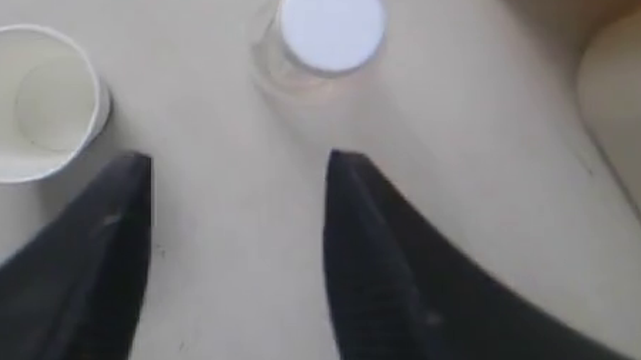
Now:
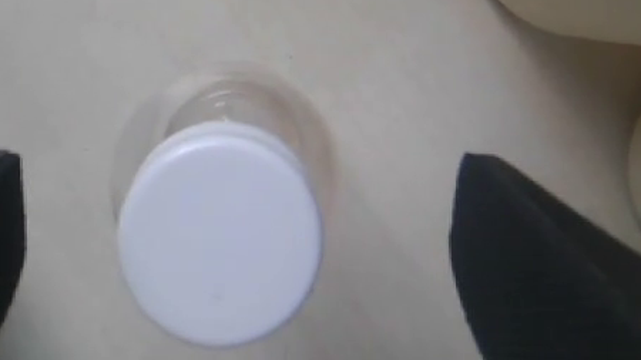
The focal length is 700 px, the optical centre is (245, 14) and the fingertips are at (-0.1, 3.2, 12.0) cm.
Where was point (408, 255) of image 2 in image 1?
[422, 144]
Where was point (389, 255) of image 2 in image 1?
[409, 143]
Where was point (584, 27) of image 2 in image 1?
out of view
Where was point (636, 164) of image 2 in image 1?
[584, 83]
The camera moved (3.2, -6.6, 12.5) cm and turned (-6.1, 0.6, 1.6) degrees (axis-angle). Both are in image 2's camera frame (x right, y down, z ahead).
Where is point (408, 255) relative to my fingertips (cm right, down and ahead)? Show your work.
In image 1: (422, 144)
Lens distortion: small
Corrected for the turn = (422, 144) rotated by (6.1, -0.6, -1.6) degrees = (414, 63)
Shift in y = 63 − 255 = -192 px
Pixels from centre = 63 − 14 = 49 px
Depth = (focal length × move down − pixels from centre × move ahead) ÷ shift = (700 × (-6.6) − 49 × 12.5) ÷ (-192) = (-4620 − 612.5) ÷ (-192) = -5232.5 ÷ (-192) = 27.3 cm
Right of the camera = (x − centre x) × depth ÷ focal length = (408 − 245) × 27.3 ÷ 700 = 6.4 cm
Down from the camera = (y − centre y) × depth ÷ focal length = (255 − 14) × 27.3 ÷ 700 = 9.4 cm
Offset = (right, down, depth) − fingertips = (6.4, 9.4, 27.3) − (-0.1, 3.2, 12.0) = (6.5, 6.2, 15.3) cm
If I closed now, would that point be between the fingertips? no
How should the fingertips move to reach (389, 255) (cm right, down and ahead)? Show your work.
In image 1: (409, 143)
Lens distortion: small
Corrected for the turn = (409, 143) rotated by (6.1, -0.6, -1.6) degrees = (402, 63)
Shift in y = 63 − 255 = -192 px
Pixels from centre = 63 − 14 = 49 px
Depth = (focal length × move down − pixels from centre × move ahead) ÷ shift = (700 × (-6.6) − 49 × 12.5) ÷ (-192) = (-4620 − 612.5) ÷ (-192) = -5232.5 ÷ (-192) = 27.3 cm
Right of the camera = (x − centre x) × depth ÷ focal length = (389 − 245) × 27.3 ÷ 700 = 5.6 cm
Down from the camera = (y − centre y) × depth ÷ focal length = (255 − 14) × 27.3 ÷ 700 = 9.4 cm
Offset = (right, down, depth) − fingertips = (5.6, 9.4, 27.3) − (-0.1, 3.2, 12.0) = (5.7, 6.2, 15.3) cm
If I closed now, would that point be between the fingertips? no
